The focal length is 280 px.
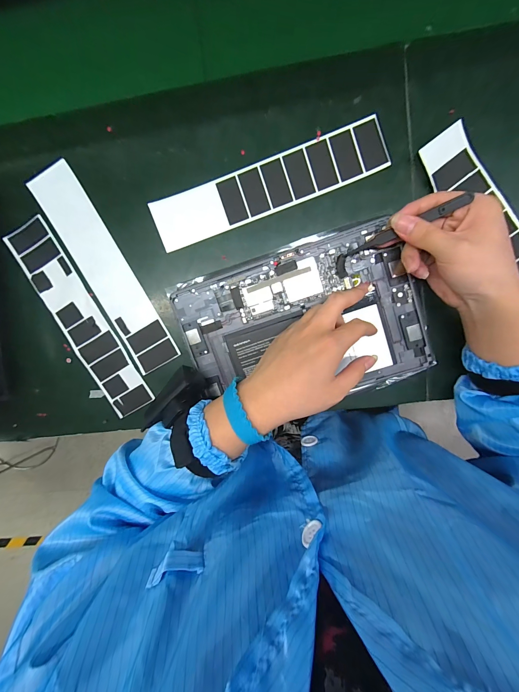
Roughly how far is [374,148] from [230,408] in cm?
31.3

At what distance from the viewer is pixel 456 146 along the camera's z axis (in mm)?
291

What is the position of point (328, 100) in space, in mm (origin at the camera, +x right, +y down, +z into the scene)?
(75, -265, 298)

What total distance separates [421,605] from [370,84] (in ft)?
1.473

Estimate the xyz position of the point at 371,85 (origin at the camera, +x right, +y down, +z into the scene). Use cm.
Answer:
(11.9, -27.6, 29.2)

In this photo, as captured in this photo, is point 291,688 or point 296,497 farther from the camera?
point 296,497

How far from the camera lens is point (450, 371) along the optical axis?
331mm

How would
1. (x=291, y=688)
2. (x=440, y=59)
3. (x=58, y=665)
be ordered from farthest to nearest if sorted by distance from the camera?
(x=440, y=59), (x=58, y=665), (x=291, y=688)

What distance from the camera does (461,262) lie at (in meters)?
0.231

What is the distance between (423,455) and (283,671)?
232mm

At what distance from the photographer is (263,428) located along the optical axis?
240mm

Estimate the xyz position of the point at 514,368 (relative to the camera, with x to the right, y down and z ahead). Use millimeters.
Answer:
(238, 21, 257)

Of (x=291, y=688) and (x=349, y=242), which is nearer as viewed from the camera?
(x=291, y=688)

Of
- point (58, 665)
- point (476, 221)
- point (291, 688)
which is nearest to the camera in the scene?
point (291, 688)

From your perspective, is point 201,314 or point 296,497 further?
point 201,314

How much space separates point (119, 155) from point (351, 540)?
17.63 inches

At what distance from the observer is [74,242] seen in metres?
0.341

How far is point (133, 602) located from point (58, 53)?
0.565 m

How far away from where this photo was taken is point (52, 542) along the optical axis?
261 millimetres

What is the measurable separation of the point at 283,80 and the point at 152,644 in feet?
1.588

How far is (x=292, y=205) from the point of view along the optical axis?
1.043 feet

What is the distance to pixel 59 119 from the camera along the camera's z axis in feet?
1.036

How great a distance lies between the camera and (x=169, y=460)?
0.877ft
